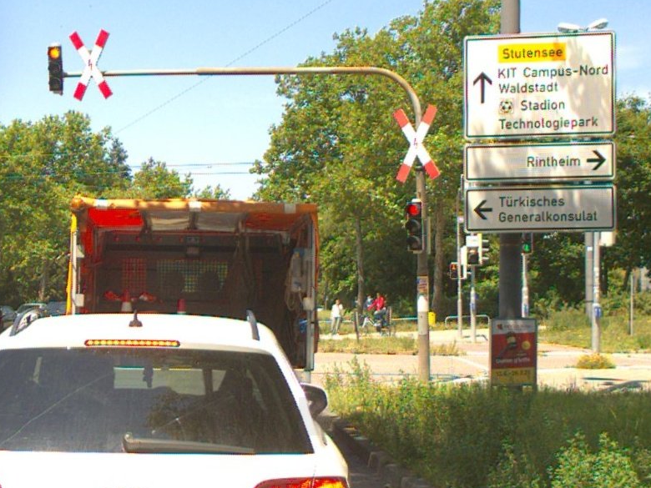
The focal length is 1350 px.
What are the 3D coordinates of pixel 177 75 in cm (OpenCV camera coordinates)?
(-276, -299, 2509)

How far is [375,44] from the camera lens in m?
62.4

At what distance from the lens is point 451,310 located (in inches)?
2703

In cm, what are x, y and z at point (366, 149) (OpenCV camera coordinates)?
(190, -425, 6510)

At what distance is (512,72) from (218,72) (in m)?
7.46

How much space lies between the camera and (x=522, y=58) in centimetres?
1905

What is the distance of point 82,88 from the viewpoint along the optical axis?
25.6 m

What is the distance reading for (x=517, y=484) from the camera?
8.84 m

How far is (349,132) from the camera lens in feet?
206

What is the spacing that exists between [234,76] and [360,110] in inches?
1513

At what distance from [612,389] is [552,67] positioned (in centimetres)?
471

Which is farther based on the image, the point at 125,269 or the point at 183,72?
the point at 183,72

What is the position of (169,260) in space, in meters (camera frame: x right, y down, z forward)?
(-1.72, 0.17, 14.90)

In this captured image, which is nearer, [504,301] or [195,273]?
[195,273]

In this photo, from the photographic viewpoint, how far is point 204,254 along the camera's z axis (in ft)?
49.3

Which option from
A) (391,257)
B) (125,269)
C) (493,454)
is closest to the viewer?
(493,454)

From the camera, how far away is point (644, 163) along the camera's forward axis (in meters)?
63.3

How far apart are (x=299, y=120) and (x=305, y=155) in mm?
1789

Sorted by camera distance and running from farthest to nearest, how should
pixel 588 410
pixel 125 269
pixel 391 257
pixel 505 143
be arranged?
pixel 391 257, pixel 505 143, pixel 588 410, pixel 125 269

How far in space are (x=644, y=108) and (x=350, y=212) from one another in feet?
50.7

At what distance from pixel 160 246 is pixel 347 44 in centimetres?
5725

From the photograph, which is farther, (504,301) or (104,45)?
(504,301)

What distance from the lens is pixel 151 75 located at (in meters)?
25.2
